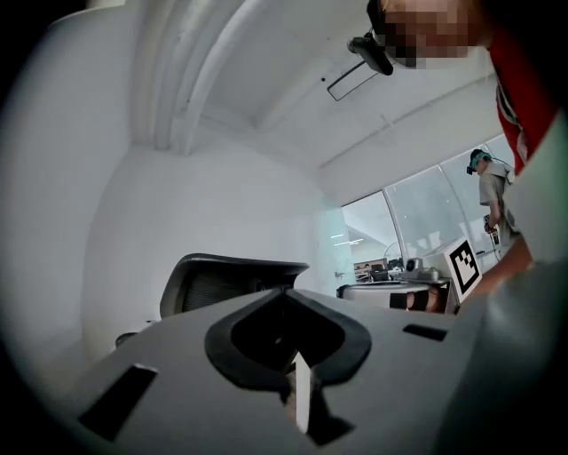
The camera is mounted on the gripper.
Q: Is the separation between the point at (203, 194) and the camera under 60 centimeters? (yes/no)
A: No
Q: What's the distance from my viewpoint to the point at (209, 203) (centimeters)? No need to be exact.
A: 105 centimeters
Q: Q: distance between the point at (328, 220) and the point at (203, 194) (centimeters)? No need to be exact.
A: 177 centimeters
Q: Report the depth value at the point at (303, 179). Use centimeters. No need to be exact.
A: 201 centimeters
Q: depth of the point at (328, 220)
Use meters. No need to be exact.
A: 2.09 meters
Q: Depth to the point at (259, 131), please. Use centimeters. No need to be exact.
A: 177 centimeters
